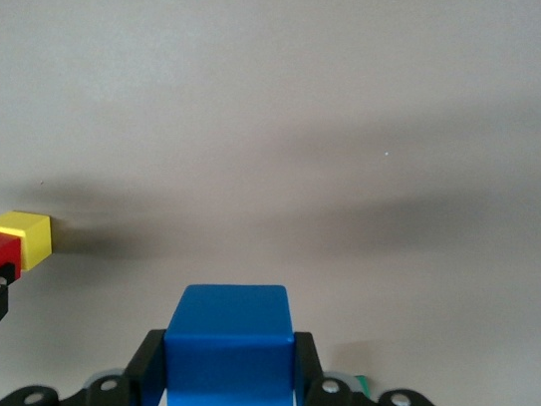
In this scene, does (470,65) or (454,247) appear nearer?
(470,65)

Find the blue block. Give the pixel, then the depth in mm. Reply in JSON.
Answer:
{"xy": [229, 372], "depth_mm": 143}

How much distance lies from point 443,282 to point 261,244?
0.216 metres

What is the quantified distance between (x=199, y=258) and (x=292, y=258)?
0.109 m

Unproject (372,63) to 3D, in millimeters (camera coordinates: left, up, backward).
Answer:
(-99, 137, -383)

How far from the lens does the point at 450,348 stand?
0.475m

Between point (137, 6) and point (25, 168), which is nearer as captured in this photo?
point (137, 6)

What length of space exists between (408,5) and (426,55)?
4.9 centimetres

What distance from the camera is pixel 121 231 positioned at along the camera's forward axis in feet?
1.469

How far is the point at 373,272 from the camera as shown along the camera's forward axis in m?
0.449

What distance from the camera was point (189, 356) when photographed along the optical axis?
0.465 ft

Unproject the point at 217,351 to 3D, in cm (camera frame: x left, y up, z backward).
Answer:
(2.0, -5.5, -14.2)

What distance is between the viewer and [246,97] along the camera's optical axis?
39.7 cm

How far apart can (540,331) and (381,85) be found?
352 millimetres

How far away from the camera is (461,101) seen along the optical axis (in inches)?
15.35

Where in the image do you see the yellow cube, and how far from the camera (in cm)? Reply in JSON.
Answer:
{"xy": [23, 236], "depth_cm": 40.5}

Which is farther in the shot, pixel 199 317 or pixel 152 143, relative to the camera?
pixel 152 143

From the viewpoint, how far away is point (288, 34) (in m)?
0.378

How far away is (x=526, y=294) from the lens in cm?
44.9
